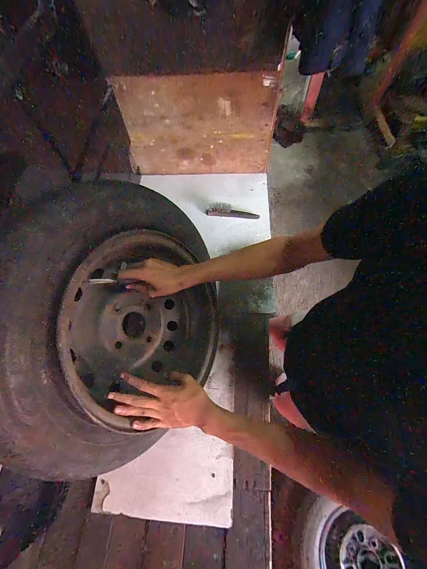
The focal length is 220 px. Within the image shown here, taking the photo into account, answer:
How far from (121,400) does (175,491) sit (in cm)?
38.5

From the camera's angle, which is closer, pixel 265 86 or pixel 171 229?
pixel 171 229

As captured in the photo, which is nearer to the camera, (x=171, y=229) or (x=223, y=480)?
(x=171, y=229)

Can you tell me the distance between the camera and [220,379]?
667mm

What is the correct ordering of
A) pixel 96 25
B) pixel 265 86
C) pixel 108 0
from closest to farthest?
pixel 108 0
pixel 96 25
pixel 265 86

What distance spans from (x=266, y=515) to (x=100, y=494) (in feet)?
1.394

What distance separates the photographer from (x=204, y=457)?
596 mm

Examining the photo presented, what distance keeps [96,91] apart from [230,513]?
125.5cm

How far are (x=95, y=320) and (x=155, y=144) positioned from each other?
2.435ft

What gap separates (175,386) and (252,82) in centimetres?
84.0

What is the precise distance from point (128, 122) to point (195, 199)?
0.342m

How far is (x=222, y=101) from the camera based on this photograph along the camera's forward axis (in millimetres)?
704

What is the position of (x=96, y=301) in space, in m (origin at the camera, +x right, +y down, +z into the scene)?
(-0.244, 0.036, 0.462)

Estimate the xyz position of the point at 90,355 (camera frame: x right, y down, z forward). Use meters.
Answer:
(-0.247, 0.142, 0.444)

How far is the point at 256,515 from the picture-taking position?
21.84 inches

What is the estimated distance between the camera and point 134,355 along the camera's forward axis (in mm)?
506

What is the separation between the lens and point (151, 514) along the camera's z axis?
55.1cm

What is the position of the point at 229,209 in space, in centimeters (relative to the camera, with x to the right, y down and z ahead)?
(6.3, -29.4, 87.2)

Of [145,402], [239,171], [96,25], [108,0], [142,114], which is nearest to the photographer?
[145,402]

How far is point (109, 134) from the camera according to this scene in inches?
32.61

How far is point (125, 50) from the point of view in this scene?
0.576 m

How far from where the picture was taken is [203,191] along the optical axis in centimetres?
92.9

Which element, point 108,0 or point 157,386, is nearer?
point 157,386
